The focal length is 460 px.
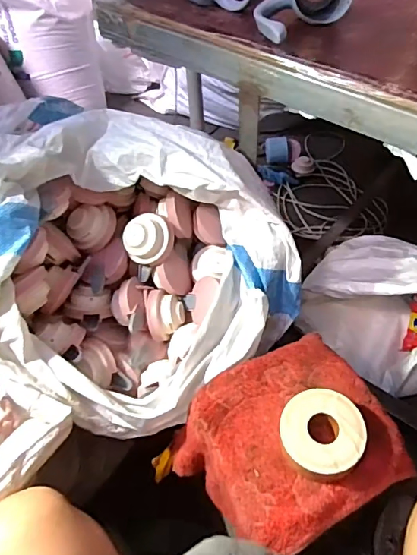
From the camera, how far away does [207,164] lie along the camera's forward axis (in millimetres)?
672

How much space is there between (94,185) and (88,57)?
1.33 m

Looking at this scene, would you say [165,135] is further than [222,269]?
No

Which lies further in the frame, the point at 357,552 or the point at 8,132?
the point at 357,552

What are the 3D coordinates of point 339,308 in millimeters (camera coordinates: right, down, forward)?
(311, 73, 1063)

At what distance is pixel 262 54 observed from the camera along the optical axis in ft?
1.93

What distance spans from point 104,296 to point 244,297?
23.0cm

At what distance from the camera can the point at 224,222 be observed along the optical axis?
2.441 ft

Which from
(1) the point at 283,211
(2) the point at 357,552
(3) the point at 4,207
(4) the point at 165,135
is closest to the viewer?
(3) the point at 4,207

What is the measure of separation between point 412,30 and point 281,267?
0.42 metres

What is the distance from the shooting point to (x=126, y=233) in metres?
0.77

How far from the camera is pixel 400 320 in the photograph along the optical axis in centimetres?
107.4

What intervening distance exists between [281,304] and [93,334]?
12.20 inches

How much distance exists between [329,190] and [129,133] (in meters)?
0.98

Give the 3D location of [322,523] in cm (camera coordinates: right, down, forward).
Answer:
(12.8, 27.2, 51.6)

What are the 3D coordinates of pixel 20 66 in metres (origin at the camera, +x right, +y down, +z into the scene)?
(-0.679, -0.773, 1.716)

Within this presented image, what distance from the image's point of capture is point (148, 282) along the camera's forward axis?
2.630 ft

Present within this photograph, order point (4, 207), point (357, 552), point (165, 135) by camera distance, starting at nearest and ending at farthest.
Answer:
1. point (4, 207)
2. point (165, 135)
3. point (357, 552)

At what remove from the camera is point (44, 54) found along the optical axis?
66.83 inches

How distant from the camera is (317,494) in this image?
525 mm

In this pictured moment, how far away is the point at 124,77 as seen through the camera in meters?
2.06

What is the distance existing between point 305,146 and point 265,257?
1.13m

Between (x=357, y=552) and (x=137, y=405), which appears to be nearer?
(x=137, y=405)
